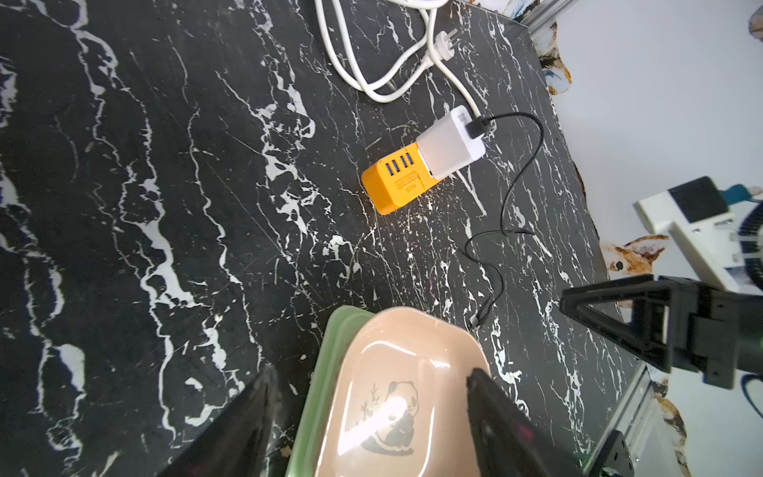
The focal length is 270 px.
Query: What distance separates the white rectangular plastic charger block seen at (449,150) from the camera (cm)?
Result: About 26.3 cm.
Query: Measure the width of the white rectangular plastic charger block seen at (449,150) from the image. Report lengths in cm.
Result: About 5.1 cm.
